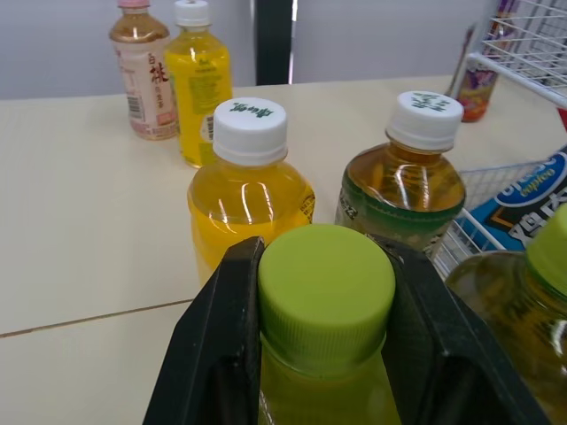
Point (229, 229) has a depth from the camera of fifteen centimetres.
The picture puts the green-capped bottle @ (324, 292) at a depth of seven centimetres.
The camera sees point (167, 148) at a depth of forty-two centimetres.
The camera is separated from point (391, 255) by eight centimetres.
The range from the camera to point (263, 326) is eight centimetres.
For point (129, 65) versus point (276, 58), closer to the camera is point (129, 65).
